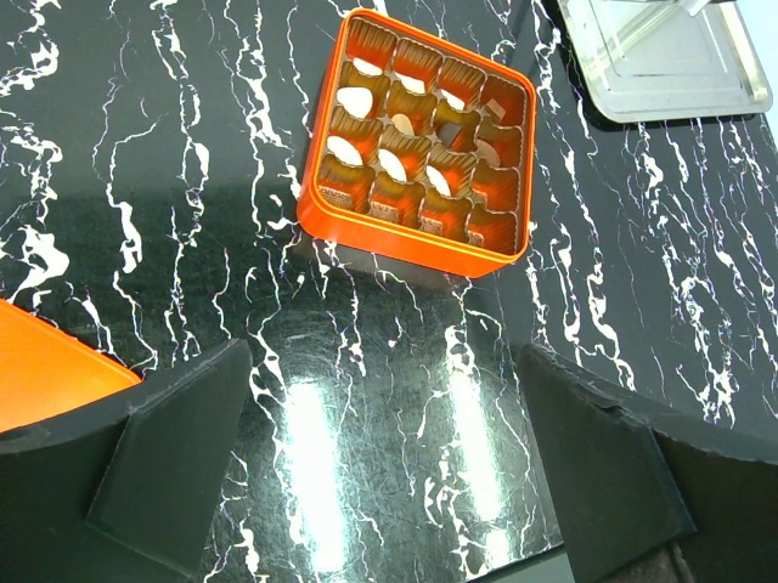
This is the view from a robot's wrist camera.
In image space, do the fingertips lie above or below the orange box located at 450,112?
below
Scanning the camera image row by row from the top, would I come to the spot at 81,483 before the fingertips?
no
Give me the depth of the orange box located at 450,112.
41.9 centimeters
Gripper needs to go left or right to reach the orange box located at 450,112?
right
